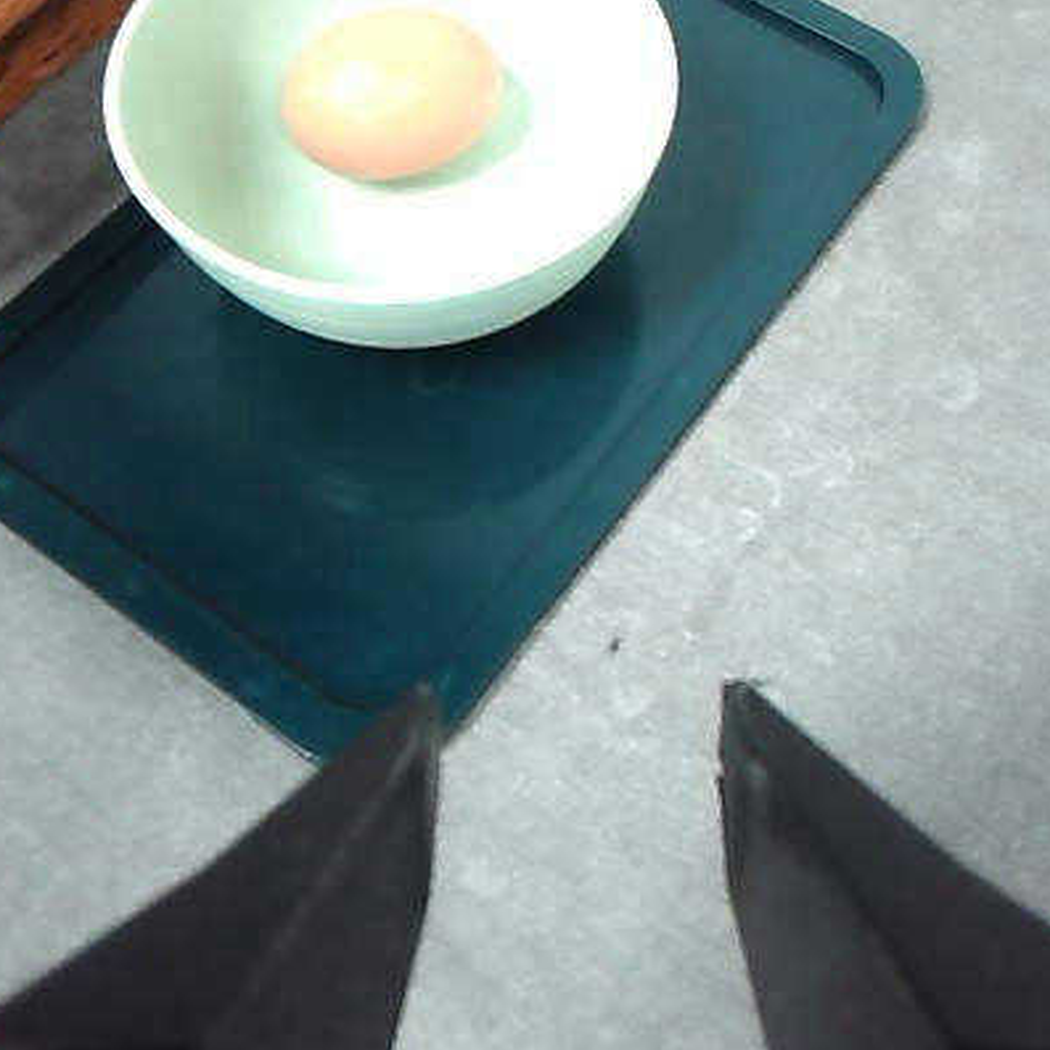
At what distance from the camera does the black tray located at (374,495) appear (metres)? 0.298 m
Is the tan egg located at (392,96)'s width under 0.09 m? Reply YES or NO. YES
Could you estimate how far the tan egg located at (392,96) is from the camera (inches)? 12.1 in
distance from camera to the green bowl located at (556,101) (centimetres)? 32.4 cm
